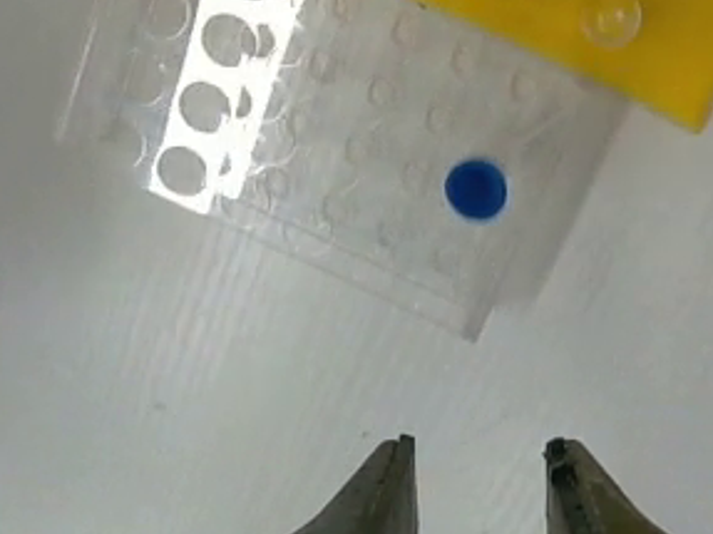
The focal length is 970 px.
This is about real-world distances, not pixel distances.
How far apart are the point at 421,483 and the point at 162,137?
138 mm

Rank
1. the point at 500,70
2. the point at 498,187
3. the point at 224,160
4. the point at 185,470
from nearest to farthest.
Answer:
the point at 498,187 → the point at 500,70 → the point at 224,160 → the point at 185,470

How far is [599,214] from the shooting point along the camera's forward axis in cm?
29.0

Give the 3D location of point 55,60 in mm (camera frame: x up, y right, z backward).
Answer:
(62, -90, -317)

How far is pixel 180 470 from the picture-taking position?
1.114 ft

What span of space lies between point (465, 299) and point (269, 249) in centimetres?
6.4

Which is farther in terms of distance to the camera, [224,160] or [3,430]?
[3,430]

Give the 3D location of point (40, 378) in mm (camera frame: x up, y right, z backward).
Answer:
(-39, -105, -343)

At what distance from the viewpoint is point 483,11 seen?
278mm

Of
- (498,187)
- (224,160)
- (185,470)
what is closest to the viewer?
(498,187)

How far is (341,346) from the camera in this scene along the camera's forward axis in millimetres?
317

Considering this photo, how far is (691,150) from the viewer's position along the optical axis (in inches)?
11.02

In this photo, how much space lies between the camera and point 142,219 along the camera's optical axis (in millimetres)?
322

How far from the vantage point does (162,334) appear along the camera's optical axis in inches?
12.98

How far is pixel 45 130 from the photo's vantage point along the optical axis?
1.058 ft

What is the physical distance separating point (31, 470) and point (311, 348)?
0.371 ft

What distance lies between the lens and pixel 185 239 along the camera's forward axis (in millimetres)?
321

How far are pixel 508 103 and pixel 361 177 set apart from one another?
0.050 meters

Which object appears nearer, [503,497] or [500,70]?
[500,70]

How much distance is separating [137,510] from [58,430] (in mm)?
38

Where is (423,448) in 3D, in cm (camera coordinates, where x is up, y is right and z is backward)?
(-6.0, 2.2, -31.9)

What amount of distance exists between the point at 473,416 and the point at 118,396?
12.0cm
